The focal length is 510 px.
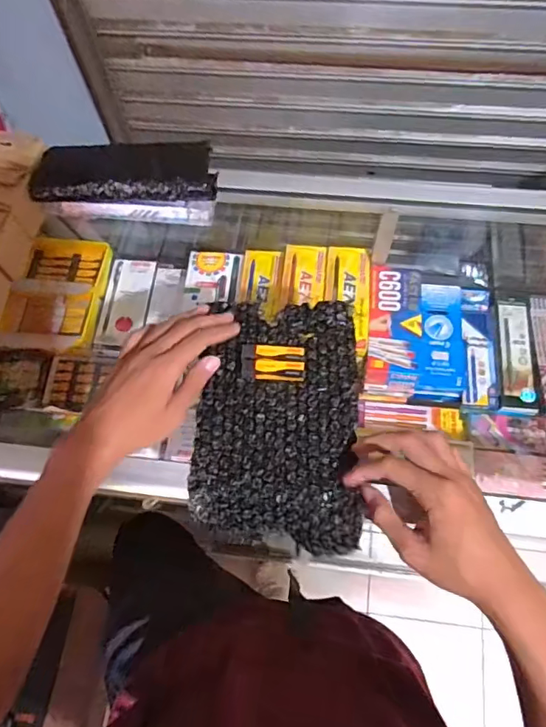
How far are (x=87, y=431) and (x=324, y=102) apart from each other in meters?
0.75

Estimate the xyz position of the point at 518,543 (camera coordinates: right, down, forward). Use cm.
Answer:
(70.1, 51.5, 144.9)

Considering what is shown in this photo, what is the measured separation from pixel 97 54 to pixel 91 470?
0.74 metres

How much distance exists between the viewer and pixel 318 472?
0.45 metres

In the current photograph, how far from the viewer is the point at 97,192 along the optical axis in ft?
1.73

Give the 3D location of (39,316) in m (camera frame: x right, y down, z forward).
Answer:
(-0.345, -0.069, 0.749)

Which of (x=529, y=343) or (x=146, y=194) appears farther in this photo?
(x=529, y=343)

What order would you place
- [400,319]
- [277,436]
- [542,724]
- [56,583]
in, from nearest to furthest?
[542,724] → [56,583] → [277,436] → [400,319]

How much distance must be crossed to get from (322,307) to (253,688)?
0.34 meters

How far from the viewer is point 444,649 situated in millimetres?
1270

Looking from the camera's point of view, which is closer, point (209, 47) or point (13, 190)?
point (13, 190)

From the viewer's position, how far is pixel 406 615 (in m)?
1.31

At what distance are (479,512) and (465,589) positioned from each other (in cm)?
5.7

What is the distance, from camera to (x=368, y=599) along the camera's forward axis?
1.33 meters

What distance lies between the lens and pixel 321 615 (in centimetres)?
54.7

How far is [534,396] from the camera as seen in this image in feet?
2.20

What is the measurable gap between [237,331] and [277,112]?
24.29 inches

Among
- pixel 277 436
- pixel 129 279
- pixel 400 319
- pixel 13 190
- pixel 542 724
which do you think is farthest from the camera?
pixel 129 279

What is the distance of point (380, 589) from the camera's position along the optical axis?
1333mm

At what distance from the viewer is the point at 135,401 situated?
0.42 metres

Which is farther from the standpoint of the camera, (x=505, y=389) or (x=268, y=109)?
(x=268, y=109)

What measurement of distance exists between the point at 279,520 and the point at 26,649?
215 mm

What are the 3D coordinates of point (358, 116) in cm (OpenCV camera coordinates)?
(15.4, -44.7, 91.9)
